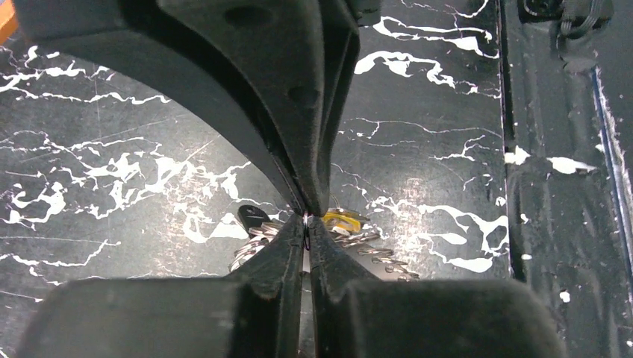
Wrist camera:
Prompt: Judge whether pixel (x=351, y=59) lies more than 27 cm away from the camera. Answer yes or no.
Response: no

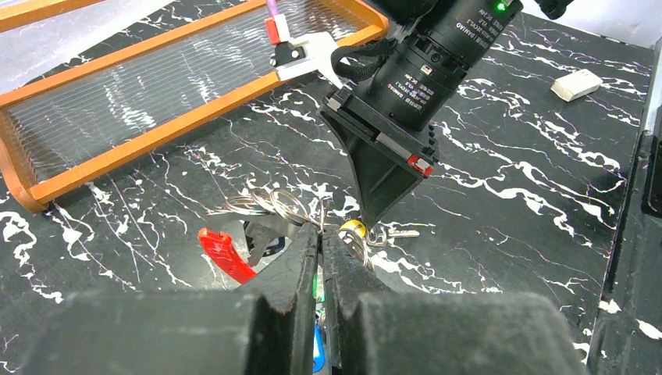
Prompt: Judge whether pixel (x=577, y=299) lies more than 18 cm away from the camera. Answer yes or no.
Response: yes

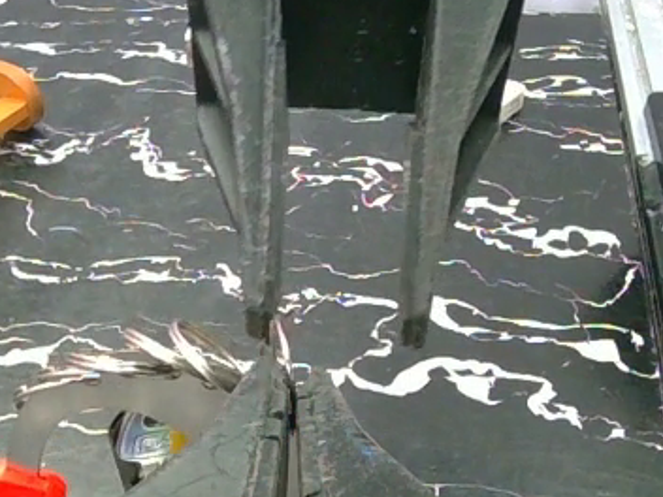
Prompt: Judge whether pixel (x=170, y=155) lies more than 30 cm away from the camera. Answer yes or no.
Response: yes

